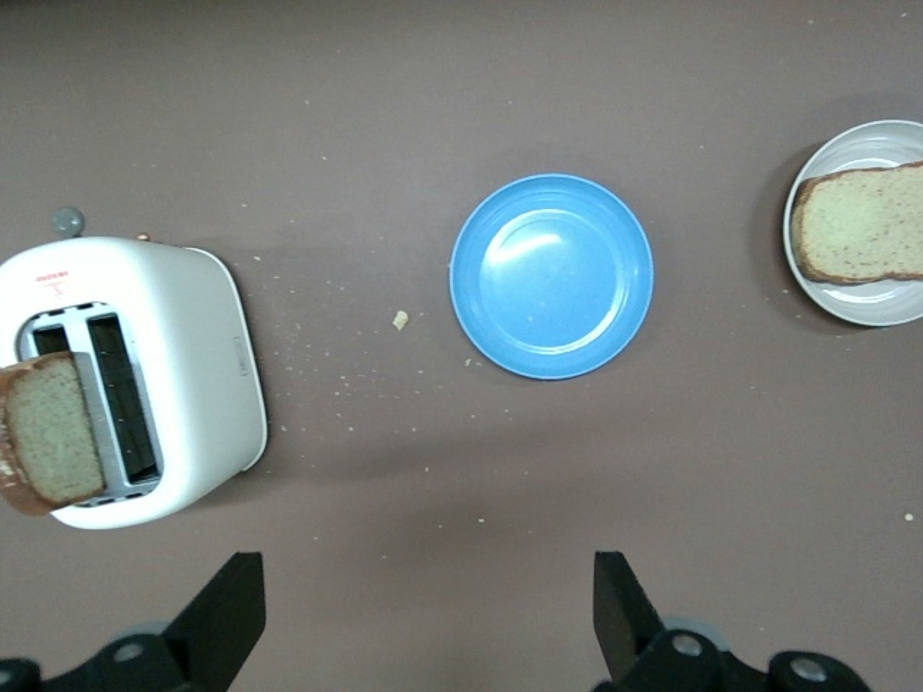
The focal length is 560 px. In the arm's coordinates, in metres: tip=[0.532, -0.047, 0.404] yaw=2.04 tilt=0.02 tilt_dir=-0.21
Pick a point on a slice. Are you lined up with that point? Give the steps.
Slice: at (49, 457)
Going straight down, the gripper lands at: (462, 369)
Error right in the picture ~ -0.276 m
Error up in the picture ~ -0.026 m
Picture right, in the arm's axes = (cos(yaw), sin(yaw)) = (cos(2.04), sin(2.04)) = (-0.452, 0.892)
Picture up, in the arm's axes = (-sin(yaw), cos(yaw)) = (-0.892, -0.452)
Move = error right * picture right + error up * picture up = -0.276 * (-0.452, 0.892) + (-0.026) * (-0.892, -0.452) = (0.148, -0.234) m
New position = tip + move = (0.532, -0.047) + (0.148, -0.234) = (0.680, -0.281) m
Length of the move = sqrt(0.148**2 + (-0.234)**2) = 0.277 m
Lined up (within 0.02 m)? 0.277 >= 0.02, so no
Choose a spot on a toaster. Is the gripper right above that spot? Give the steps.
Toaster: at (146, 313)
Going straight down, the gripper lands at: (462, 369)
Error right in the picture ~ -0.229 m
Error up in the picture ~ 0.069 m
Picture right, in the arm's axes = (cos(yaw), sin(yaw)) = (cos(2.04), sin(2.04)) = (-0.452, 0.892)
Picture up, in the arm's axes = (-sin(yaw), cos(yaw)) = (-0.892, -0.452)
Move = error right * picture right + error up * picture up = -0.229 * (-0.452, 0.892) + 0.069 * (-0.892, -0.452) = (0.042, -0.235) m
New position = tip + move = (0.532, -0.047) + (0.042, -0.235) = (0.574, -0.282) m
Length of the move = sqrt(0.042**2 + (-0.235)**2) = 0.239 m
Lined up (within 0.02 m)? 0.239 >= 0.02, so no
